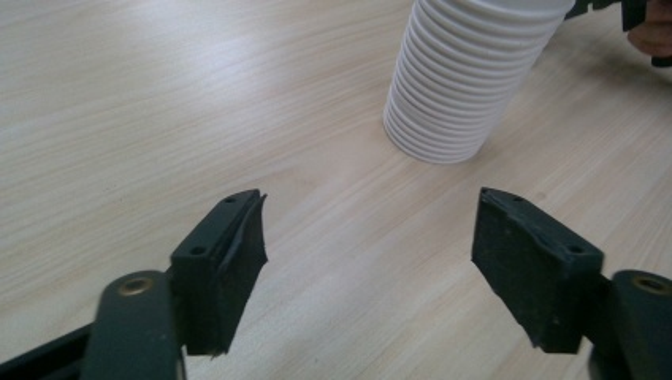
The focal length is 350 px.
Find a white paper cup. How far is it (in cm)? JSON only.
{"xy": [474, 43], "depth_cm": 16.0}
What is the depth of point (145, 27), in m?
0.28
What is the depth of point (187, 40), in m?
0.28
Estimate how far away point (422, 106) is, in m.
0.20
